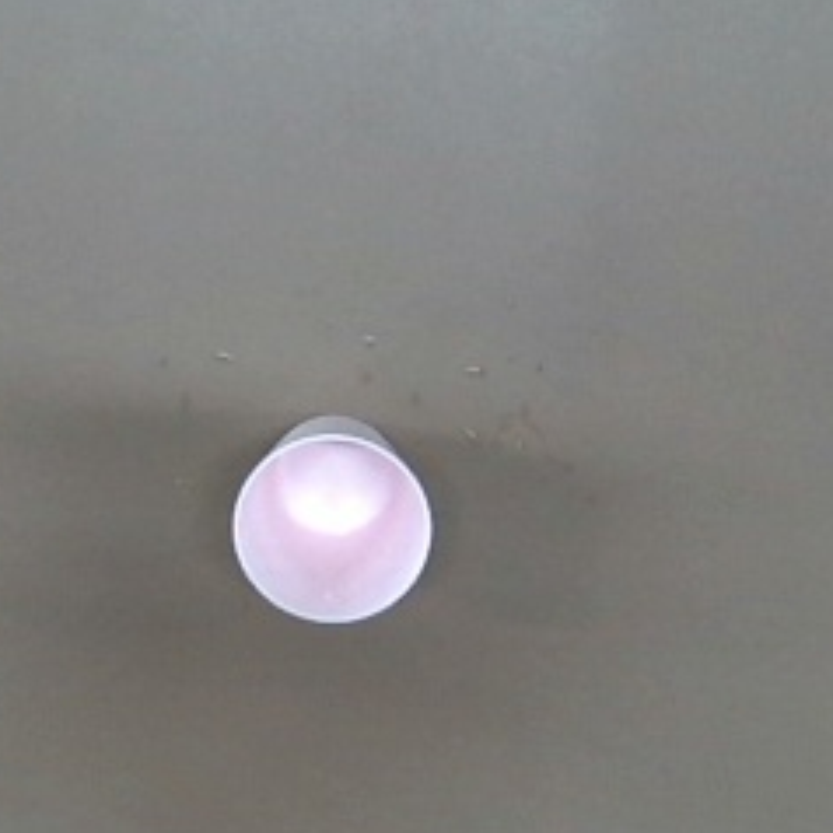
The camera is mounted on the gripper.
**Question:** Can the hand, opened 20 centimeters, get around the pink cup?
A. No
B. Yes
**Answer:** B

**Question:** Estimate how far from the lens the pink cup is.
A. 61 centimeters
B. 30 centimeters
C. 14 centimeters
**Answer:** A

